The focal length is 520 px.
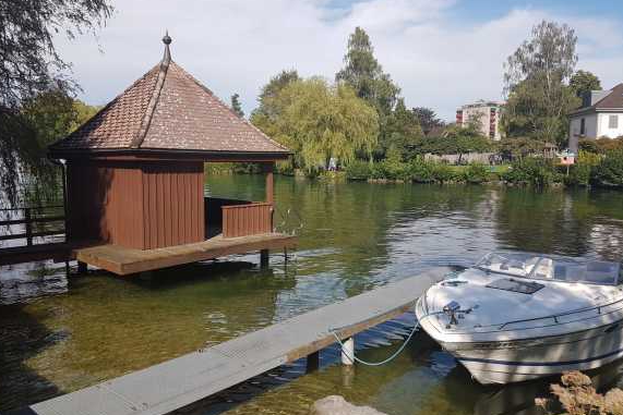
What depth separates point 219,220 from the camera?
57.4 ft

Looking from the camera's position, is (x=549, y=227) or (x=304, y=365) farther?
(x=549, y=227)

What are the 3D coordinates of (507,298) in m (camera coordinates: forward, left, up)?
(9.00, -3.39, -1.58)

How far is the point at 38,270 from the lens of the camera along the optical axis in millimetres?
15514

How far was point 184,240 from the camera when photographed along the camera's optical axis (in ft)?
44.5

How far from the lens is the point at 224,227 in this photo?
14.4 metres

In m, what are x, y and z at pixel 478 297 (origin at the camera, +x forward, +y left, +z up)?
(9.10, -2.91, -1.58)

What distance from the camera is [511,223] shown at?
2700 cm

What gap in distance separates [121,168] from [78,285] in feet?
11.3

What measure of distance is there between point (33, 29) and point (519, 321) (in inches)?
496

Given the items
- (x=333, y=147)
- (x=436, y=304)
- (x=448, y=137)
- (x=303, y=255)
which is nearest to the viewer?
(x=436, y=304)

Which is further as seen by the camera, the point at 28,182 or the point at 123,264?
the point at 28,182

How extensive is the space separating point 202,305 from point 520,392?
7.14 metres

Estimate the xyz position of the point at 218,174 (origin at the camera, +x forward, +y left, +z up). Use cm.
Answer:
(6660, 1183, 418)

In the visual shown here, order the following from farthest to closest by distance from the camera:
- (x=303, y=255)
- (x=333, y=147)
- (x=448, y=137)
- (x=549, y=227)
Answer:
(x=448, y=137) > (x=333, y=147) > (x=549, y=227) > (x=303, y=255)

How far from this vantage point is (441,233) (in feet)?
77.2

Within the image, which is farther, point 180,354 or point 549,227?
point 549,227

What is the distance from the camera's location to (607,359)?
30.0 ft

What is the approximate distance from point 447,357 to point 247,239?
678 centimetres

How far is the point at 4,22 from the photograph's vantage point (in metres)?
12.2

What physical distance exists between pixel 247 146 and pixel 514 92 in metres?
54.1

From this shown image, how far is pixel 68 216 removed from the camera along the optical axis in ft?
47.9

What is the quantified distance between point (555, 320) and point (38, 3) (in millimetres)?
13146
